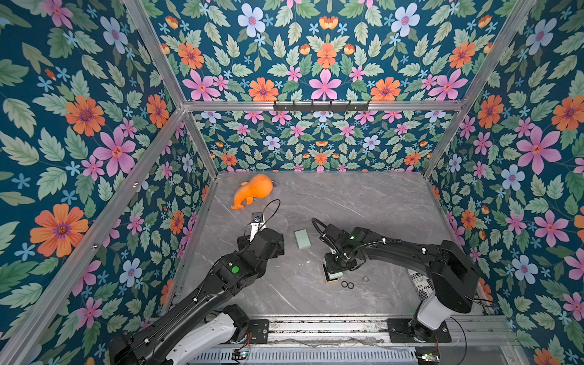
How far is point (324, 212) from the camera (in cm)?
106.3
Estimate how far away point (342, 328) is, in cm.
76.3
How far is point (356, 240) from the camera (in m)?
0.61
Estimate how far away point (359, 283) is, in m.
0.86
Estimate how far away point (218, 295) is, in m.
0.47
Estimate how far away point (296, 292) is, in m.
0.84
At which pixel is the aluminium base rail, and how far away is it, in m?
(336, 330), 0.766 m
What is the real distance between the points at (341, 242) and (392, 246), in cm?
16.4
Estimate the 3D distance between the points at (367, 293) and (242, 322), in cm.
45.2
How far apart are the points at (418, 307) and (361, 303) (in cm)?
20.3
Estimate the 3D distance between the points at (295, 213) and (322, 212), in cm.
12.8
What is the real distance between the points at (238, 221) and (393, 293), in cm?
71.9
